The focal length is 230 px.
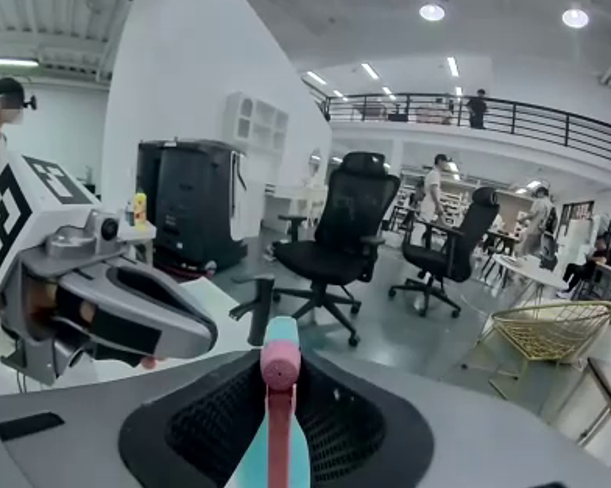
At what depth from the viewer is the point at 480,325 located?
1.73 meters

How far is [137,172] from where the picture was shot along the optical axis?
151.6 centimetres

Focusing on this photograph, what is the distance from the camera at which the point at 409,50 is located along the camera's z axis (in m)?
4.52

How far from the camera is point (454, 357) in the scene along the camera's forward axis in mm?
1283

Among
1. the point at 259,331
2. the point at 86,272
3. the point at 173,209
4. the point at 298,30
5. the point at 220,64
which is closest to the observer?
the point at 86,272

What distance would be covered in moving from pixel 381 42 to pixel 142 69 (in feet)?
19.34

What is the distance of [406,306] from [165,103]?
2922mm

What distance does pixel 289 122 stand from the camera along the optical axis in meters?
3.56

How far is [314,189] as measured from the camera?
4111 mm

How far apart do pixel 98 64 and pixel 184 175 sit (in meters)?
3.18

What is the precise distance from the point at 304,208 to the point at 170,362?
3.78 m

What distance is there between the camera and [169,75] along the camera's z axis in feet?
5.92

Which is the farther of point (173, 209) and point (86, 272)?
point (173, 209)

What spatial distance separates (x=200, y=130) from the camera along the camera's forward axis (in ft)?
7.79

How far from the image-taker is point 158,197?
63.12 inches

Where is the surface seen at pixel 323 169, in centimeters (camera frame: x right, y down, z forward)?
(40.0, -159.4, 490.2)

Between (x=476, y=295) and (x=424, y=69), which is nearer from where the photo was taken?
(x=476, y=295)

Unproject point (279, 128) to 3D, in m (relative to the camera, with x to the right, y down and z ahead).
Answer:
(-0.358, -1.719, 3.265)

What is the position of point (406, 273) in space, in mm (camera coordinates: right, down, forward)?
(1167, 344, 2658)

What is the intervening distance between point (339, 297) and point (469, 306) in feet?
4.98

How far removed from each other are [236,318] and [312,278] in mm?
766

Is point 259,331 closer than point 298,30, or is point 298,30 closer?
point 259,331

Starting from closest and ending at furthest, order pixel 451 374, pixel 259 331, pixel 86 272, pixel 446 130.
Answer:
1. pixel 86 272
2. pixel 259 331
3. pixel 451 374
4. pixel 446 130
